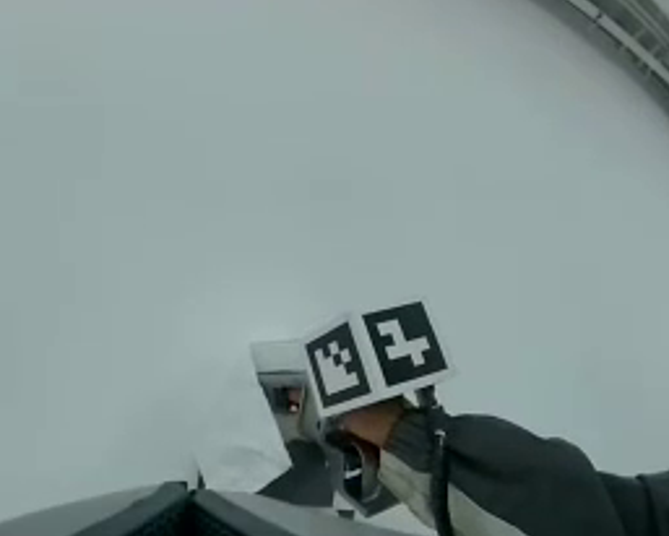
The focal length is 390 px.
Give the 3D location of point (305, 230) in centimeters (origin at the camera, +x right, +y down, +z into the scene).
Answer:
(-3.6, -5.0, 53.1)

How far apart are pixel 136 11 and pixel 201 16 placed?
0.369 ft

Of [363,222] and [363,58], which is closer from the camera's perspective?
[363,222]

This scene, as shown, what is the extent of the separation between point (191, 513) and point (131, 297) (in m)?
0.359

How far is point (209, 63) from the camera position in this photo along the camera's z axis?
56.6 cm

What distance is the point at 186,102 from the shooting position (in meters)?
0.519

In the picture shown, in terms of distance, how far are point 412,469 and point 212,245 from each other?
327mm

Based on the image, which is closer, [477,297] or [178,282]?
[178,282]

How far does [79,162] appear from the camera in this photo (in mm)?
415

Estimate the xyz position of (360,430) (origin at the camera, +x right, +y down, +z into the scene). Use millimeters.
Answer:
(25, 127, 307)

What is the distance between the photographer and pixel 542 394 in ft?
2.110

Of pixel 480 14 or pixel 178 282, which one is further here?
pixel 480 14

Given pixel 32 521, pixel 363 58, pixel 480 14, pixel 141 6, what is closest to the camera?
pixel 32 521

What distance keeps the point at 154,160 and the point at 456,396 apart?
0.520m

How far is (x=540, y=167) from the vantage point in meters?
0.849

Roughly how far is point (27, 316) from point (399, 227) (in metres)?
0.514

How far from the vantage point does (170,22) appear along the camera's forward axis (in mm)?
568

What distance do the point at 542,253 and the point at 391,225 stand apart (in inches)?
13.32

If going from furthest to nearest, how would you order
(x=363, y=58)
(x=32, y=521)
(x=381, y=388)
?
(x=363, y=58) > (x=381, y=388) > (x=32, y=521)

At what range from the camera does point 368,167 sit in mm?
623

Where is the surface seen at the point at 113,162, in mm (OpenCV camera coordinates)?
(-270, -142, 436)

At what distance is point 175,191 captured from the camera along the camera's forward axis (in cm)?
46.3

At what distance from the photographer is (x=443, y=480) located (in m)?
0.246
